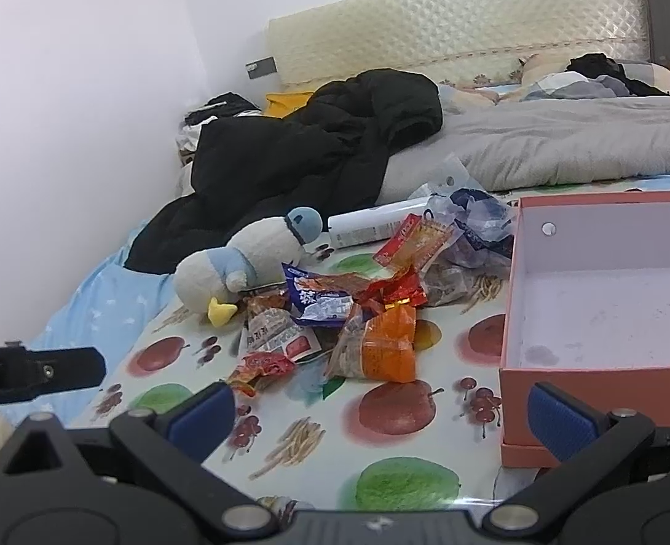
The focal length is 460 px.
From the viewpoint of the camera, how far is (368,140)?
96.6 centimetres

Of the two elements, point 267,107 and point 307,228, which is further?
point 267,107

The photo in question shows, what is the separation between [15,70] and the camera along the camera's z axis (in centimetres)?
115.6

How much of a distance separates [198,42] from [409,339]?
7.696 feet

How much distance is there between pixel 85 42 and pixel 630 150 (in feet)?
6.170

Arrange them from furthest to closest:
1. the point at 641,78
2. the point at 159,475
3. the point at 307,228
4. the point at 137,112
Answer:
1. the point at 137,112
2. the point at 641,78
3. the point at 307,228
4. the point at 159,475

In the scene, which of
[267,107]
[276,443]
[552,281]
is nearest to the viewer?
[276,443]

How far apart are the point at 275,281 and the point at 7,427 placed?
21.64 inches

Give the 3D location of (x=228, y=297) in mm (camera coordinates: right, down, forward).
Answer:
(-161, 37, 677)

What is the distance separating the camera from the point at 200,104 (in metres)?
2.260

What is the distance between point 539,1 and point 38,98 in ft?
6.685

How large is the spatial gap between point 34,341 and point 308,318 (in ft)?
2.299

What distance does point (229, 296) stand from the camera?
682mm

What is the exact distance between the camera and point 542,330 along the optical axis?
48.9 centimetres

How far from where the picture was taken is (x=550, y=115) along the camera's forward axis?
0.977 metres

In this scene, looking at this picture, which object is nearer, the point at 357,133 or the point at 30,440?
the point at 30,440

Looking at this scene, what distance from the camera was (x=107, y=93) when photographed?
161.3 cm

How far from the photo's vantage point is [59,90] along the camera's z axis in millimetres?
1365

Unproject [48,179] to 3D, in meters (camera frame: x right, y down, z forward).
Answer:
(-1.006, -0.319, 1.337)

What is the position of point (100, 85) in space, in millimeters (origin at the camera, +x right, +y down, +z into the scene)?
(-969, -749, 1566)

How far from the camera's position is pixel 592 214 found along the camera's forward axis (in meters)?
0.519

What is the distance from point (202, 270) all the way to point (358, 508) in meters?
0.428

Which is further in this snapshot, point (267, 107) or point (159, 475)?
point (267, 107)
